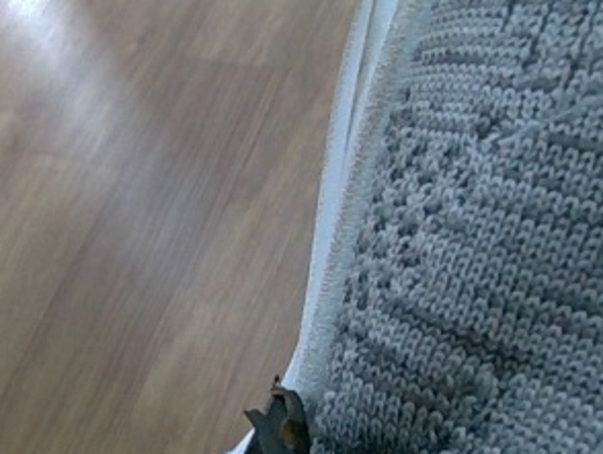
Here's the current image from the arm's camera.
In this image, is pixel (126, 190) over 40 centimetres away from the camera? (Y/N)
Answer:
Y.
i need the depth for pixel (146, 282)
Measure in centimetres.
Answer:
Around 64.1 centimetres.
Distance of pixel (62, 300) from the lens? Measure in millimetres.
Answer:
Around 648 millimetres.
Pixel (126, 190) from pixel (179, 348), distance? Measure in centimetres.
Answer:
Around 15.9 centimetres.
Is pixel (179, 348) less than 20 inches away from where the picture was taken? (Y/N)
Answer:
N.
